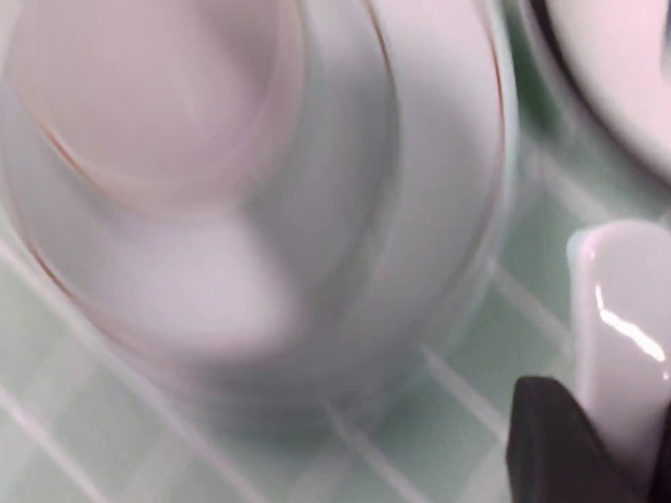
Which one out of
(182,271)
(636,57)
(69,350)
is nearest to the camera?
(182,271)

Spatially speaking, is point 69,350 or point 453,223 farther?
point 69,350

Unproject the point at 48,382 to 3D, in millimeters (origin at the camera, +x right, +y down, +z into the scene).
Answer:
(-109, 50, 246)

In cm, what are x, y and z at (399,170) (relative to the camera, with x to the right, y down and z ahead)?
(2.3, -2.9, 22.8)

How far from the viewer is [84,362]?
9.68 inches

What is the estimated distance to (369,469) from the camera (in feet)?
0.775

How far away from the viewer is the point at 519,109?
0.775 feet

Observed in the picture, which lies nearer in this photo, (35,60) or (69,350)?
(35,60)

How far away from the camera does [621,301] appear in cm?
10.5

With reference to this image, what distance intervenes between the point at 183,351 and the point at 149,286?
2.3 centimetres

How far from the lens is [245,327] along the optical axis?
20.2cm

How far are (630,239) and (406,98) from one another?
0.132m

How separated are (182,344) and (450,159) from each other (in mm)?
110

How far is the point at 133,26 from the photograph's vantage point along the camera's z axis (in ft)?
0.564

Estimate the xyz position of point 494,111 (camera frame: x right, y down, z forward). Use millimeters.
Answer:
(54, -48, 216)

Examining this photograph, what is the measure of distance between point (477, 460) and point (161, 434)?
119 millimetres

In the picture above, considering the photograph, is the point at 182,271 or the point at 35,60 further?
the point at 182,271

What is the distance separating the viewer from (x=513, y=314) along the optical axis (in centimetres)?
23.6

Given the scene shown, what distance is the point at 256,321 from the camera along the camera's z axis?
0.203 meters

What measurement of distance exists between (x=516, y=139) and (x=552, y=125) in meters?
0.014

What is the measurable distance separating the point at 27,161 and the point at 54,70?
6.6cm

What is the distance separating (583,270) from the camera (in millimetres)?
106

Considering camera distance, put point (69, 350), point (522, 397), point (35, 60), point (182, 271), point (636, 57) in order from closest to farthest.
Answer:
1. point (522, 397)
2. point (35, 60)
3. point (182, 271)
4. point (636, 57)
5. point (69, 350)
